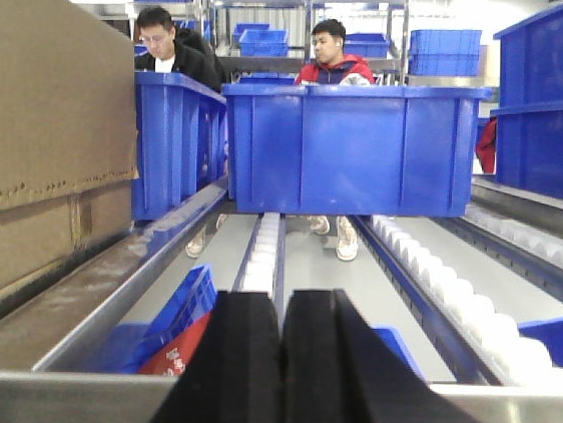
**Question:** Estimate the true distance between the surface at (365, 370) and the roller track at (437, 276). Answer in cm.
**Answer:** Approximately 34.2 centimeters

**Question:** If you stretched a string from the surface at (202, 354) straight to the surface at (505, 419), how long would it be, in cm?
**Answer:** Approximately 15.6 centimeters

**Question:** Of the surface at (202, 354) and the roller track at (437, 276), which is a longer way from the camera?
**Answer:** The roller track at (437, 276)

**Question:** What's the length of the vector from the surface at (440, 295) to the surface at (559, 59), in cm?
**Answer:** Approximately 60.9 centimeters

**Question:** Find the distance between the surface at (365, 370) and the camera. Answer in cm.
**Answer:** Approximately 8.5 centimeters

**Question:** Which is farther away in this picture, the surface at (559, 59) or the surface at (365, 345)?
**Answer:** The surface at (559, 59)

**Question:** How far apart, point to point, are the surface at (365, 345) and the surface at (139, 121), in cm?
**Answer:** Approximately 50.1 centimeters

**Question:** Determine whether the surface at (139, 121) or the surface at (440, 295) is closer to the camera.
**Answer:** The surface at (440, 295)

